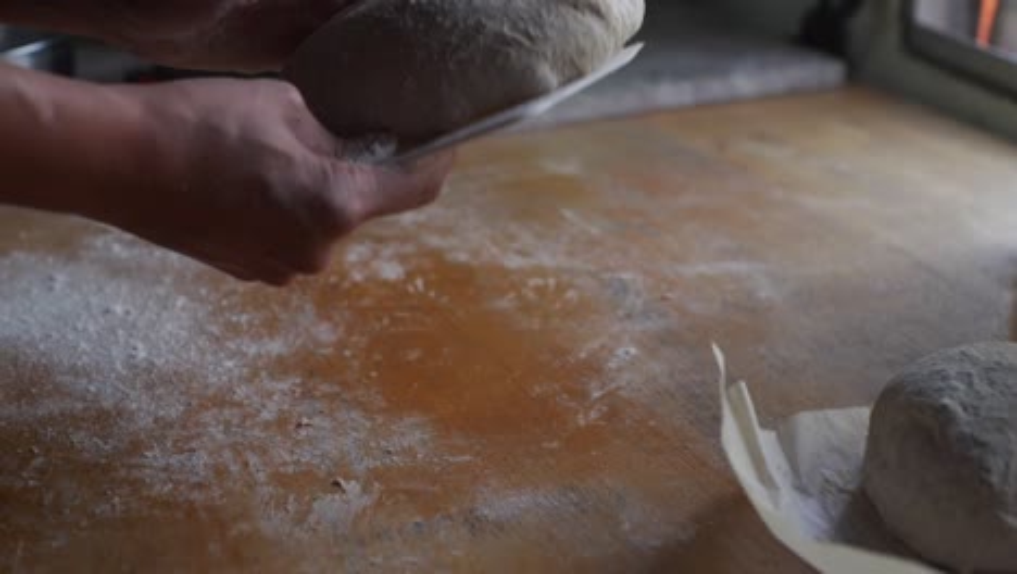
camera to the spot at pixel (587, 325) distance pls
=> around 49.8 inches
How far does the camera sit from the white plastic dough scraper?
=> around 39.4 inches
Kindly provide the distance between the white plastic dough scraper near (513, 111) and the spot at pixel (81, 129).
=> around 9.3 inches
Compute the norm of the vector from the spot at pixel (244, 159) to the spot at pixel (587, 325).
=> around 13.6 inches
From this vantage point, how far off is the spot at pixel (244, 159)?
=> around 39.5 inches
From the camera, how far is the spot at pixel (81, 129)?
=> around 37.9 inches
